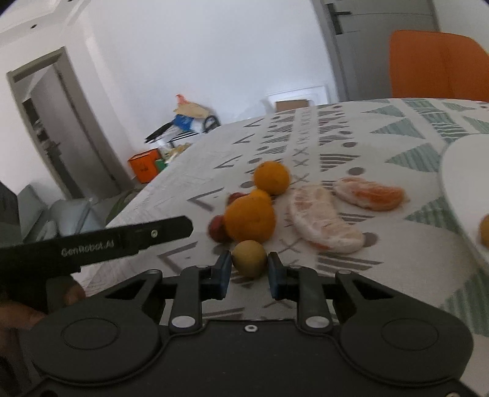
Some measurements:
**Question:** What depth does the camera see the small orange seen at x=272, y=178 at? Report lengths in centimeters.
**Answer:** 22.6 cm

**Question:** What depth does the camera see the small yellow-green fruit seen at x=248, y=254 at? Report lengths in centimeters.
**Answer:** 13.0 cm

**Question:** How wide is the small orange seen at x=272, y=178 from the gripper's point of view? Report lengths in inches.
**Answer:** 1.5 in

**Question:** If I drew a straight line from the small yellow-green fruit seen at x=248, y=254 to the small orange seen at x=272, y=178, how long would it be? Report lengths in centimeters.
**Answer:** 11.2 cm

